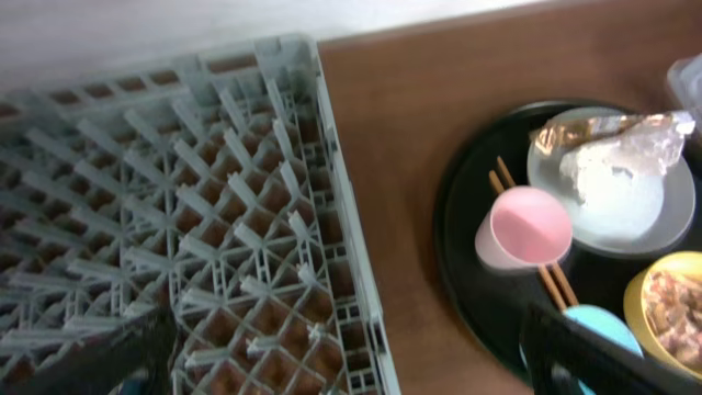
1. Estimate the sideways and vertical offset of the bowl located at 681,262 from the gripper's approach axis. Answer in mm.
Go 348 millimetres right and 152 millimetres down.
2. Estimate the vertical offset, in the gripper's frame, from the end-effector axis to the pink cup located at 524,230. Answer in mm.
It's 121 millimetres down in the gripper's frame.
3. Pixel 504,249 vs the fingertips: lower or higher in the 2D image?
Pixel 504,249 is higher in the 2D image.
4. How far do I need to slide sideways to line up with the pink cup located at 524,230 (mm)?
180 millimetres right or so.
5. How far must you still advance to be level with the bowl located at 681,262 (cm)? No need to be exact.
Estimated 23 centimetres.
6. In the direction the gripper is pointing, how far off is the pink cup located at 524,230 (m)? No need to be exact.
I'd say 0.25 metres.
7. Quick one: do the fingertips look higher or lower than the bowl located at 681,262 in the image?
The fingertips are lower in the image.
